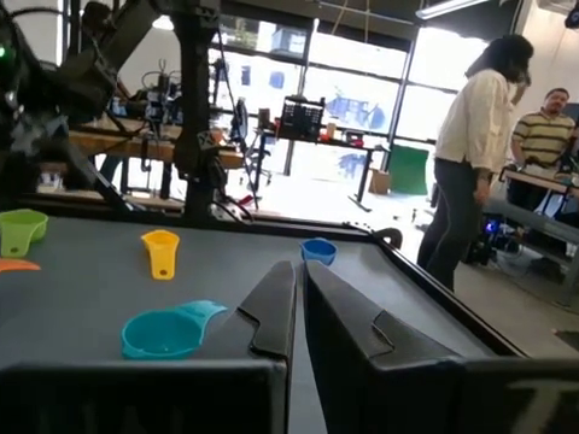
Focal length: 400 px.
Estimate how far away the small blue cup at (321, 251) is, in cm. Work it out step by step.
True size ≈ 6.0 cm
Edges: (300, 245), (335, 255)
Apparent size = √((335 - 300)² + (255 - 245)²) = 36 px
Distance = focal length × true size / apparent size = 400 × 6.0 / 36 = 66.7 cm
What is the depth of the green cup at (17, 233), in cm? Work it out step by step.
True size ≈ 6.6 cm
Edges: (1, 237), (47, 227)
Apparent size = √((47 - 1)² + (237 - 227)²) = 47 px
Distance = focal length × true size / apparent size = 400 × 6.6 / 47 = 56.2 cm
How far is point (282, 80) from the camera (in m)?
4.523
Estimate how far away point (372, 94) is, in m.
4.679
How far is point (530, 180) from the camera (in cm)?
311.7
